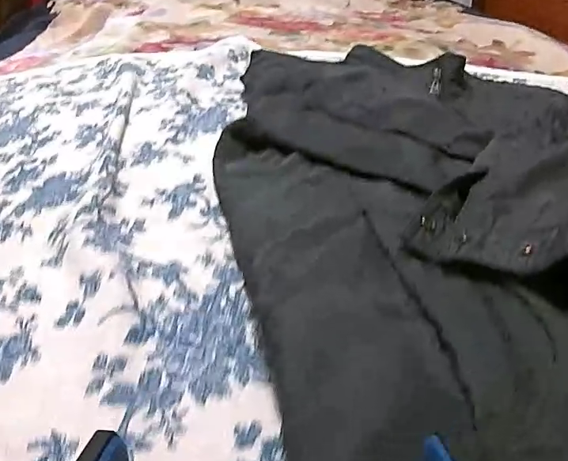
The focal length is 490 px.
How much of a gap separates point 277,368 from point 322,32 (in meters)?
0.863

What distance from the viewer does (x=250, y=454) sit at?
0.433 ft

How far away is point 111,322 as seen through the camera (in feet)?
0.604

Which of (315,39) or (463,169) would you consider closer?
(463,169)

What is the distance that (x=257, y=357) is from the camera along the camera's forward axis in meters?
0.175

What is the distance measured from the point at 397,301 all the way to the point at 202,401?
91 millimetres

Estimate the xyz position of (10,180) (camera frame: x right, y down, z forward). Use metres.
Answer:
(-0.202, -0.045, 0.325)

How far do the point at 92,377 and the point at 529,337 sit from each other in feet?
0.564

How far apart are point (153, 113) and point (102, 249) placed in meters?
0.229

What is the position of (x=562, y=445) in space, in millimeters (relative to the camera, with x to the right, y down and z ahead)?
(93, 66, 130)

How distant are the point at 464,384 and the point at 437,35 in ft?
3.356

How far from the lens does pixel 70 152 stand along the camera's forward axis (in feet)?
1.197

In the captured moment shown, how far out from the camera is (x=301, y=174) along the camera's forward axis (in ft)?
1.043

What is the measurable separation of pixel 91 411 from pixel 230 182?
0.611 ft

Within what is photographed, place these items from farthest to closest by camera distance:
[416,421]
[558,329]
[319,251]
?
[319,251], [558,329], [416,421]

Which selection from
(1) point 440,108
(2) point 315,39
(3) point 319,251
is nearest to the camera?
(3) point 319,251

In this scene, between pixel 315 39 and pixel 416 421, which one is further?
pixel 315 39

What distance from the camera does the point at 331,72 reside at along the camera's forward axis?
1.693ft

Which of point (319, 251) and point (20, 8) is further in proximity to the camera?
point (20, 8)

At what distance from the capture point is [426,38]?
0.944m

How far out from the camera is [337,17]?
44.12 inches

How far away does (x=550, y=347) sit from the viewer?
0.175 metres

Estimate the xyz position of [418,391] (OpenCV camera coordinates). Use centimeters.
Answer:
(4.3, 5.0, 14.4)
